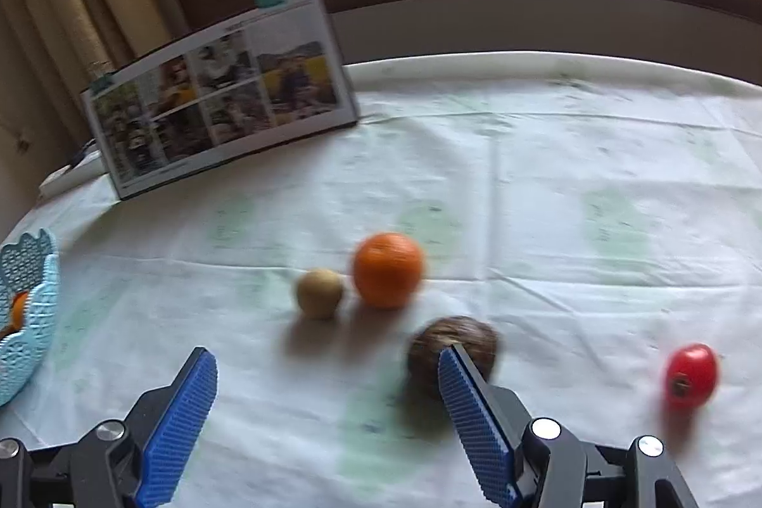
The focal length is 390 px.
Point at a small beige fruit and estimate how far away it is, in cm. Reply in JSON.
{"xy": [318, 287], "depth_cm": 19.7}
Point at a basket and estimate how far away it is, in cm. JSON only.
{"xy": [26, 265], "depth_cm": 31.4}
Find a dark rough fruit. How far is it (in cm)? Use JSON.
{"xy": [477, 336], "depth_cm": 14.8}
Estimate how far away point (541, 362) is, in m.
0.15
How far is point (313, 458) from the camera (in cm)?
15.0
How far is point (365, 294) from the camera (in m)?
0.19
